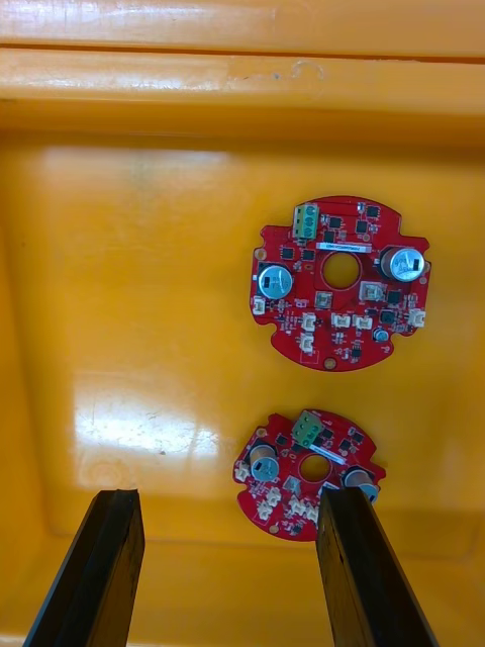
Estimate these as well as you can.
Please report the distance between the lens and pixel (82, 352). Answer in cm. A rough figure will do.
Pixel (82, 352) sits about 24 centimeters away.

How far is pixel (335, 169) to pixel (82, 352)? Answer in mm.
Around 174 millimeters.

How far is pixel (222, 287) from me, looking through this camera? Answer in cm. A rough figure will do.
Estimated at 22 centimeters.

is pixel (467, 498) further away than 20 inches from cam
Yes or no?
No.

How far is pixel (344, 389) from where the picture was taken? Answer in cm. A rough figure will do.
Looks like 23 centimeters.

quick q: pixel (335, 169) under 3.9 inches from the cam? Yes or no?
No.

